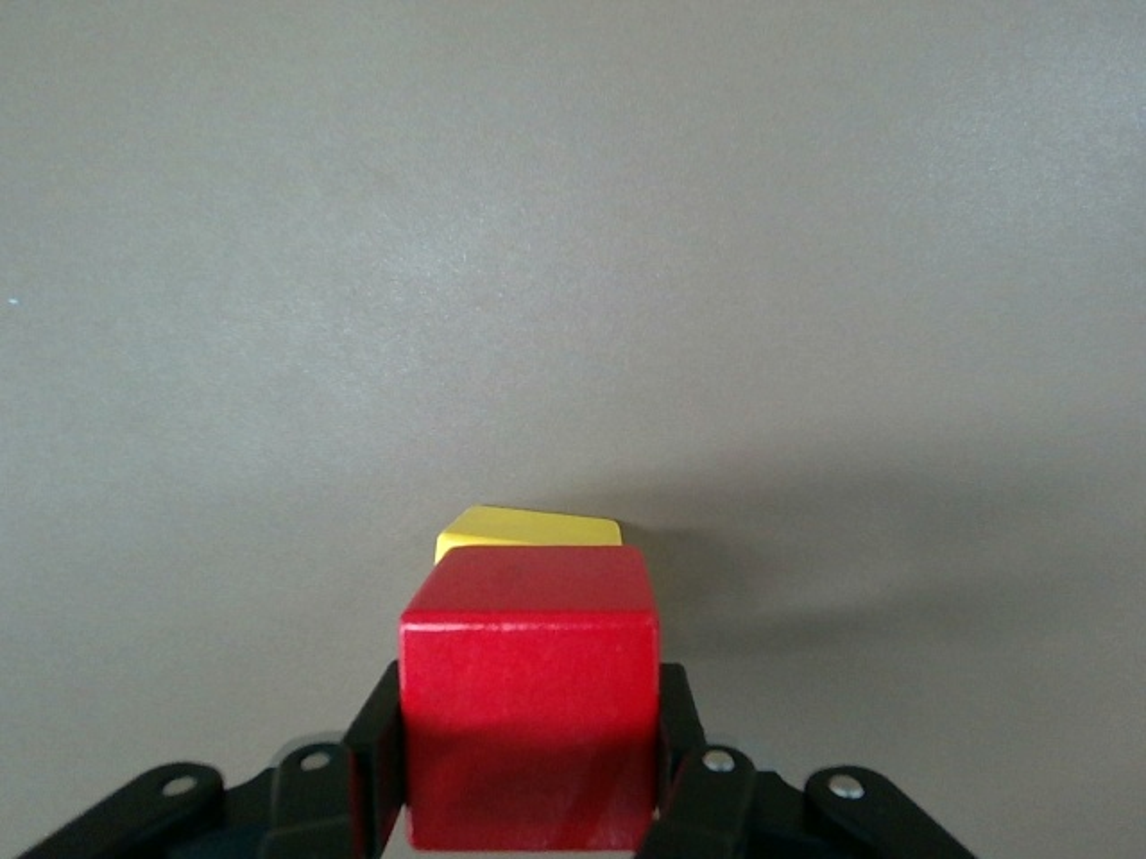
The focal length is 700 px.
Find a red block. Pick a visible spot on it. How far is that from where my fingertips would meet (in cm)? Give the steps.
Where the fingertips would meet: pixel (535, 699), depth: about 16.4 cm
Red block: pixel (530, 657), depth: about 13.0 cm
Ahead = object depth - fingertip depth = 13.0 - 16.4 = -3.4 cm
Right of the fingertips: about 0.1 cm
Down from the fingertips: about -2.1 cm
Straight-line distance = sqrt(ahead^2 + right^2 + down^2) = sqrt((-3.4)^2 + 0.1^2 + (-2.1)^2) = 4.0 cm
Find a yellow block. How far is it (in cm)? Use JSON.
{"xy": [484, 527], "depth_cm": 19.6}
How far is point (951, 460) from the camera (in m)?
0.22
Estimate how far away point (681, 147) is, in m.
0.21
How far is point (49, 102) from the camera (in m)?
0.22
